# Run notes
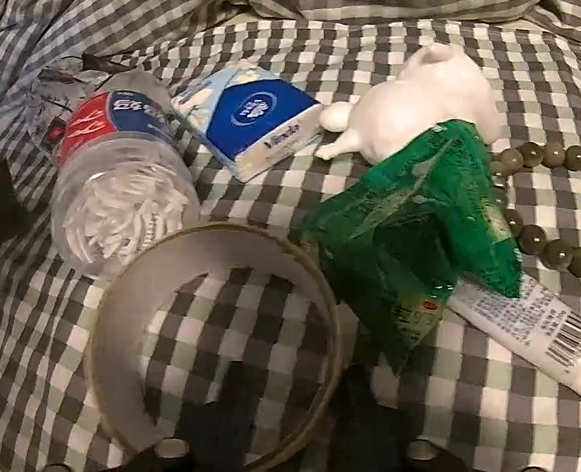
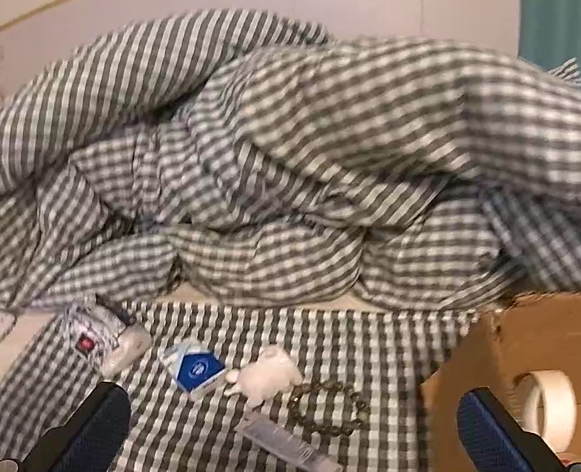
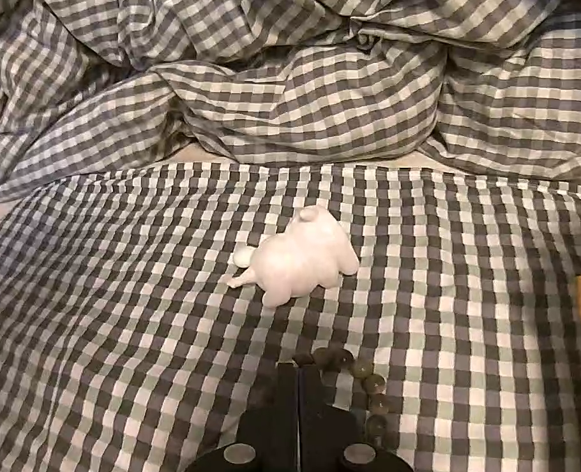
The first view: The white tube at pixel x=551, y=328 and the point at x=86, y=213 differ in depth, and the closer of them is the white tube at pixel x=551, y=328.
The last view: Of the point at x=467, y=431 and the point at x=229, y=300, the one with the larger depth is the point at x=229, y=300.
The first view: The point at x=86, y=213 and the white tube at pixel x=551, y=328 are one hundred seventy-five millimetres apart.
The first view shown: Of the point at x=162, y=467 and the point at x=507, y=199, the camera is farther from the point at x=507, y=199.
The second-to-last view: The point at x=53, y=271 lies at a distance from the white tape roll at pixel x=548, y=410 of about six hundred thirty-one millimetres.
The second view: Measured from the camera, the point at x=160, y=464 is three hundred twenty-one millimetres away.
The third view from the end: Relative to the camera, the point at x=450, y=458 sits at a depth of sixty-eight millimetres.
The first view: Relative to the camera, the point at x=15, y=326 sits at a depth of one hundred seventy-one millimetres.
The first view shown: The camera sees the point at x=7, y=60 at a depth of two hundred ninety-one millimetres.
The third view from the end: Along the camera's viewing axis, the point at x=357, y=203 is one hundred thirty-one millimetres out.
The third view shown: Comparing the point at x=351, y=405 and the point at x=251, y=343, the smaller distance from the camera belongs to the point at x=351, y=405.
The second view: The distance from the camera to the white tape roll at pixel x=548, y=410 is two hundred forty-one millimetres.
